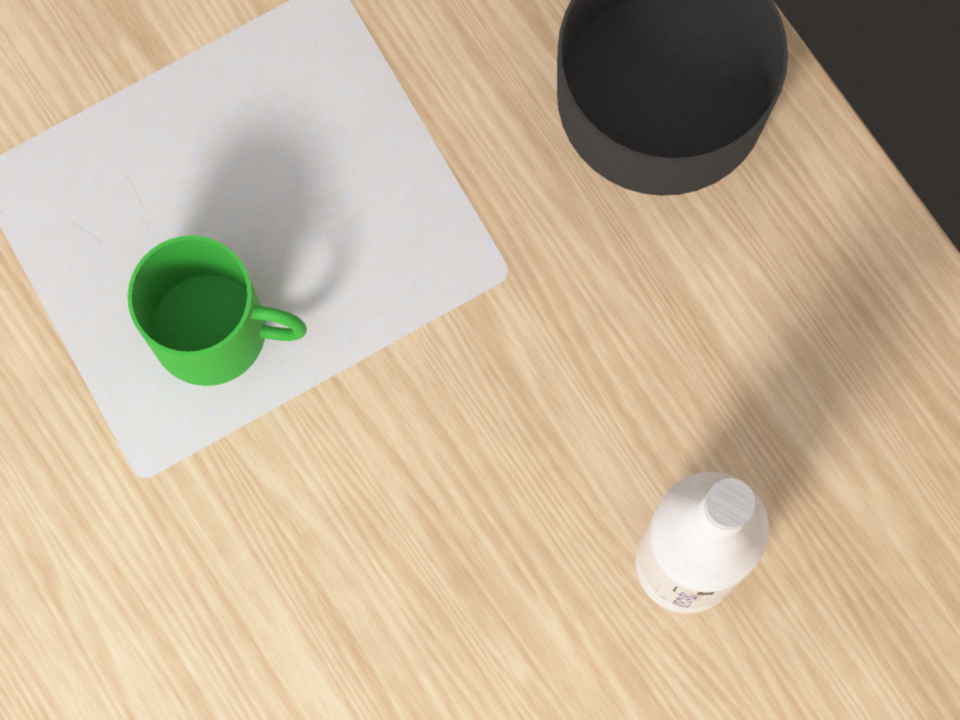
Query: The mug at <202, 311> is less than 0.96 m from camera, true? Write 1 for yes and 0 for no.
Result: 0
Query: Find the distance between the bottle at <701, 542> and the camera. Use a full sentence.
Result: The bottle at <701, 542> has a depth from the camera of 1.41 m.
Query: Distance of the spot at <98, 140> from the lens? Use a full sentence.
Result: The camera sees the spot at <98, 140> at a depth of 1.71 m.
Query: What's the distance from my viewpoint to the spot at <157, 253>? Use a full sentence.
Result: The range from the camera to the spot at <157, 253> is 1.58 m.
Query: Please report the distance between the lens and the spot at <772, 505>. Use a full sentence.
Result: The distance between the lens and the spot at <772, 505> is 1.65 m.
